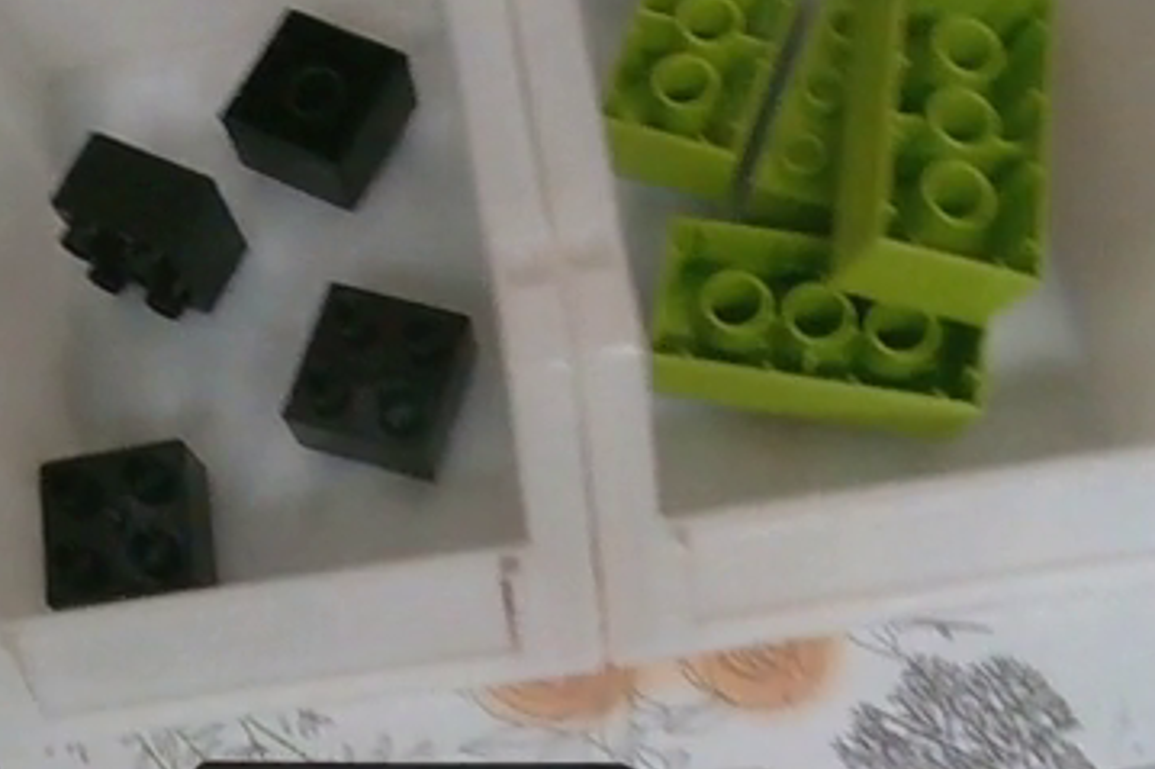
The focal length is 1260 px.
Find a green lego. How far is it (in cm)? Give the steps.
Location: (757, 336)
Endpoints: (659, 304), (983, 355)
Size in the image = √((983 − 659)² + (355 − 304)²) = 328 px
True size ≈ 6.3 cm
Depth = focal length × true size / size in the image = 1260 × 6.3 / 328 = 24.2 cm
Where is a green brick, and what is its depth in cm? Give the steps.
Location: (944, 149)
Endpoints: (847, 133), (1046, 148)
Size in the image = √((1046 − 847)² + (148 − 133)²) = 200 px
True size ≈ 3.5 cm
Depth = focal length × true size / size in the image = 1260 × 3.5 / 200 = 22.1 cm
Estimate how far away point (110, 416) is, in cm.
28.6
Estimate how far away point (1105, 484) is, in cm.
21.2
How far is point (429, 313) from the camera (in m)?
0.257
